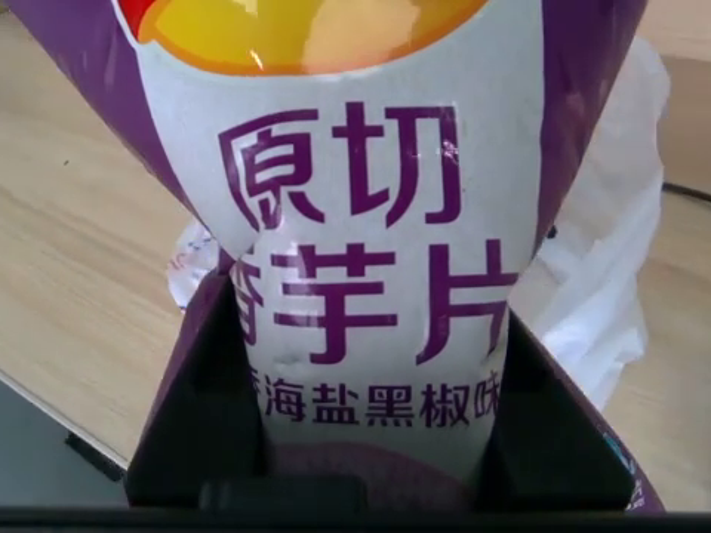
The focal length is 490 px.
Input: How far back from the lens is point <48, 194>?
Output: I'd say 42.2 centimetres.
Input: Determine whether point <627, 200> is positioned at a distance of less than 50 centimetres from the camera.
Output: yes
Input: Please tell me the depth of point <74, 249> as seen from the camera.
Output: About 38.4 centimetres from the camera.
